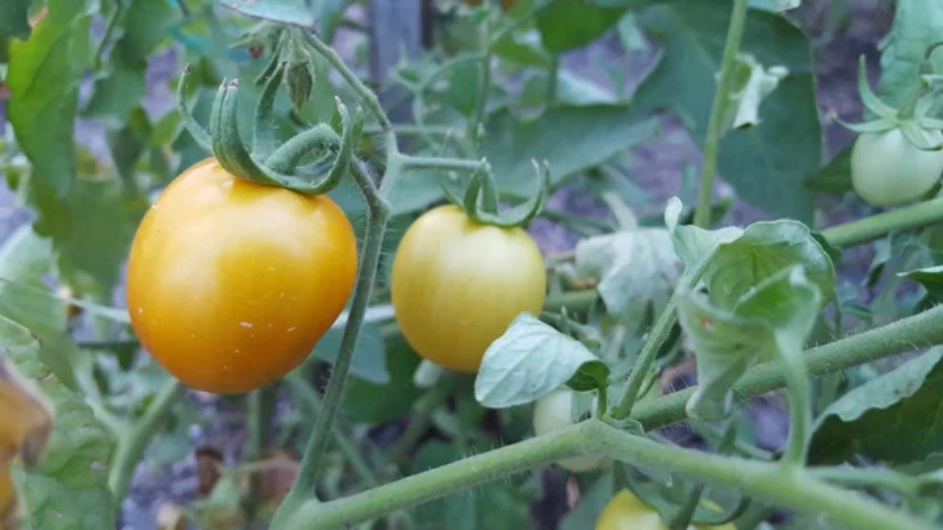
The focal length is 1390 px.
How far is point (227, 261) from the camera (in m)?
0.208
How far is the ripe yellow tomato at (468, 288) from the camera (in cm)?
24.5
